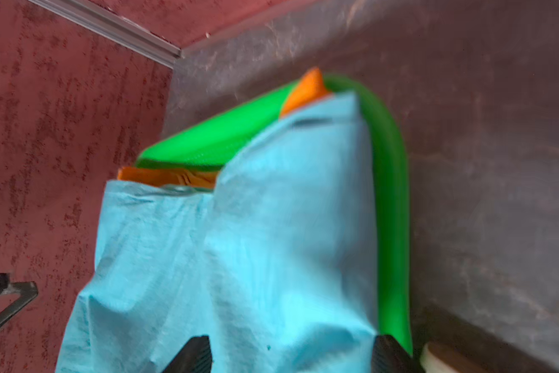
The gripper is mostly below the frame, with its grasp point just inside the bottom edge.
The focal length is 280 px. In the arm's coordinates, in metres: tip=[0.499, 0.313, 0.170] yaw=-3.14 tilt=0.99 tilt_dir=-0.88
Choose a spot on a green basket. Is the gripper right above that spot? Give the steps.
Green basket: pixel (205, 146)
Spot straight below the gripper: (351, 336)
Offset right in the picture ≈ -0.168 m
Offset up in the picture ≈ 0.132 m
Picture right, in the arm's axes = (cos(yaw), sin(yaw)) = (cos(-3.14), sin(-3.14)) = (-1.000, -0.002)
Picture up, in the arm's axes = (-sin(yaw), cos(yaw)) = (0.002, -1.000)
Move = offset right × picture right + offset up × picture up = -0.168 × (-1.000, -0.002) + 0.132 × (0.002, -1.000) = (0.168, -0.132) m
New position = tip + move = (0.499, 0.313) + (0.168, -0.132) = (0.667, 0.181) m
Length of the move = √(0.168² + (-0.132)²) = 0.214 m
Lined up (within 0.02 m)? 0.214 ≥ 0.02, so no
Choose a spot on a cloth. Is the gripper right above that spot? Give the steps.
Cloth: pixel (245, 264)
Spot straight below the gripper: (351, 336)
Offset right in the picture ≈ -0.060 m
Offset up in the picture ≈ 0.027 m
Picture right, in the arm's axes = (cos(yaw), sin(yaw)) = (cos(-3.14), sin(-3.14)) = (-1.000, -0.002)
Picture up, in the arm's axes = (-sin(yaw), cos(yaw)) = (0.002, -1.000)
Move = offset right × picture right + offset up × picture up = -0.060 × (-1.000, -0.002) + 0.027 × (0.002, -1.000) = (0.060, -0.027) m
New position = tip + move = (0.499, 0.313) + (0.060, -0.027) = (0.559, 0.286) m
Length of the move = √(0.060² + (-0.027)²) = 0.066 m
Lined up (within 0.02 m)? 0.066 ≥ 0.02, so no
